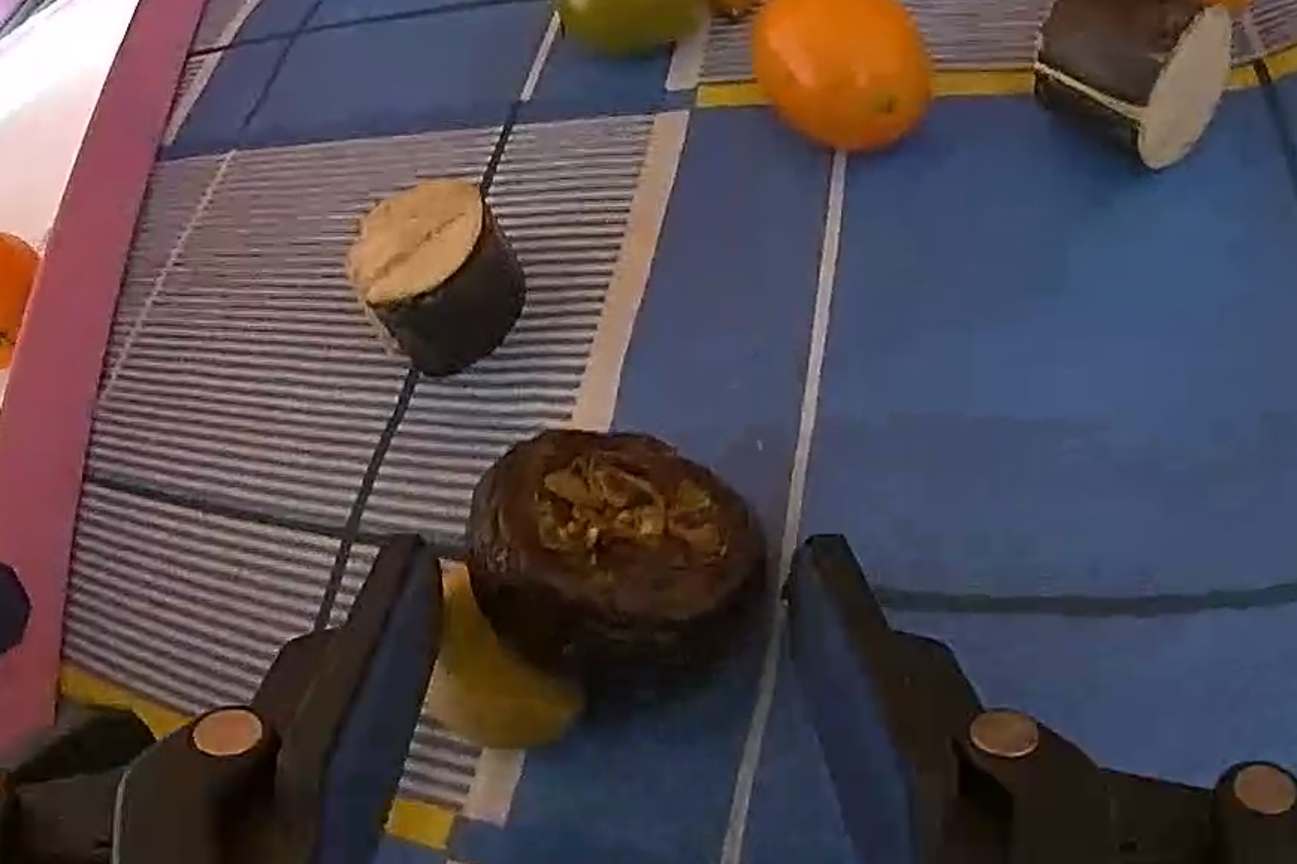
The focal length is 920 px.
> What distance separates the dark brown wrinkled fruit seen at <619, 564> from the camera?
10.9 centimeters
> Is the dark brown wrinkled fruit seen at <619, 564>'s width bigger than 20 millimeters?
Yes
